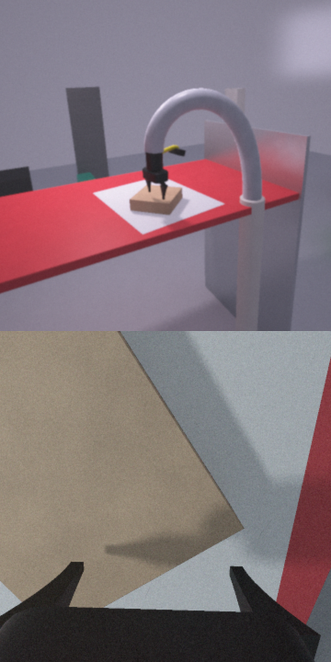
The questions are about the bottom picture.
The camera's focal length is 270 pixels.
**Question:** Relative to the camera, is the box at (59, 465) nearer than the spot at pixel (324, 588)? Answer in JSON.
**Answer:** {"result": true}

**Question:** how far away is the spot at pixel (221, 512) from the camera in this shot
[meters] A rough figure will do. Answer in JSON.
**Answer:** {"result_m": 0.16}

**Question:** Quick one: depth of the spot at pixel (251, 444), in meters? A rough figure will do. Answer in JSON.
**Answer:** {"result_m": 0.19}

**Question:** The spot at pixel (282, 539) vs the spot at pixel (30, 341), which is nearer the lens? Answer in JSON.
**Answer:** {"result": "spot at pixel (30, 341)"}

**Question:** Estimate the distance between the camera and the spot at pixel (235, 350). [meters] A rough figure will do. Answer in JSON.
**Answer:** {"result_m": 0.17}

